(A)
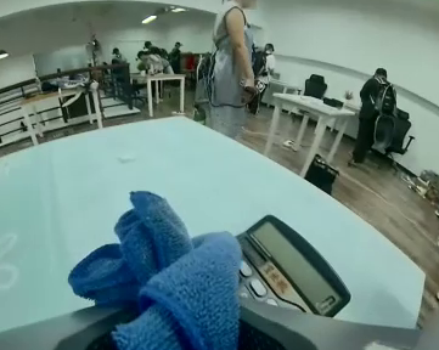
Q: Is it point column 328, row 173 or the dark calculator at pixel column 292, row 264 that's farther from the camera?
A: Point column 328, row 173 is further away.
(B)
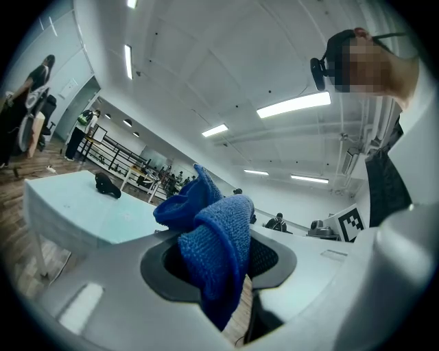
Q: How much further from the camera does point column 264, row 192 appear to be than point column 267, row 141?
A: Close to 1.91 meters.
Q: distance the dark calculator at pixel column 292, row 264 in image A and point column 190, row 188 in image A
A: Straight line: 0.19 meters.
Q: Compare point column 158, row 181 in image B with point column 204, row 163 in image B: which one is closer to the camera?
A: Point column 158, row 181 in image B is nearer.
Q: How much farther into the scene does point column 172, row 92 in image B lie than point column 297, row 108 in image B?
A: Something like 1.83 meters.
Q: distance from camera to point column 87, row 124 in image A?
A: Point column 87, row 124 in image A sits about 2.66 meters away.
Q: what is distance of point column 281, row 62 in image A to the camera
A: Maybe 4.62 meters.
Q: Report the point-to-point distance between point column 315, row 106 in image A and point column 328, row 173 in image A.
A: Close to 0.64 meters.
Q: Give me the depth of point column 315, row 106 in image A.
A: Roughly 1.57 meters from the viewpoint.
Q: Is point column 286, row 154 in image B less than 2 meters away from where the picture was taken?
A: no
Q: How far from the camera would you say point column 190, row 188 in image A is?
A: Around 0.30 meters.
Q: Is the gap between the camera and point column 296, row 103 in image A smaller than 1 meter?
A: no
